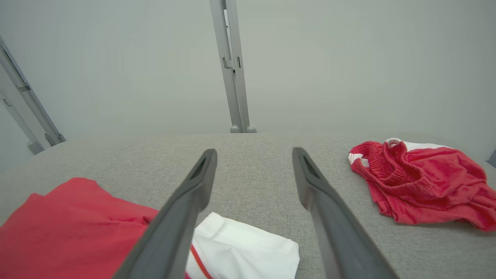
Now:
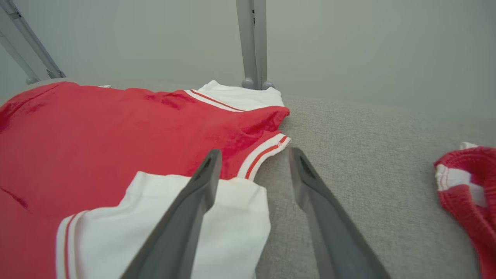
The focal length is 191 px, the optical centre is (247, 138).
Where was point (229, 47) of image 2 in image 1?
[219, 105]
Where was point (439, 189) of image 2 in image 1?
[350, 163]
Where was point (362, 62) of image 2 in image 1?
[313, 107]
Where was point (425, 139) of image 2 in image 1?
[346, 145]
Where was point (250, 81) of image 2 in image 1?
[236, 127]
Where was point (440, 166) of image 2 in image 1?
[350, 153]
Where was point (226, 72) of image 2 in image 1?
[217, 122]
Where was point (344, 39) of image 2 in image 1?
[298, 94]
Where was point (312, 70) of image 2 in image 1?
[281, 116]
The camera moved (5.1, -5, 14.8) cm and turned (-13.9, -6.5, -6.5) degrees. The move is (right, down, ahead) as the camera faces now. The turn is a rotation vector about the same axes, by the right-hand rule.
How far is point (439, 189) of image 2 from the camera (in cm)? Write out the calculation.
Match in image 1: (350, 163)
Lens distortion: too large to triangulate
Estimated depth ≈ 14.1 cm
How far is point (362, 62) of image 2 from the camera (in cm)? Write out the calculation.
Match in image 1: (313, 107)
Lens distortion: small
With the camera's turn undone = (313, 107) rotated by (13.9, 6.5, 6.5) degrees = (350, 64)
Disparity in x = 350 - 362 = -12 px
Pixels from centre = 350 - 247 = 103 px
Depth = (focal length · move right - pixels from centre · move ahead) / disparity = (191 · 5.1 - 103 · 14.8) / (-12) = (974.1 - 1524.4) / (-12) = -550.3 / (-12) = 45.9 cm
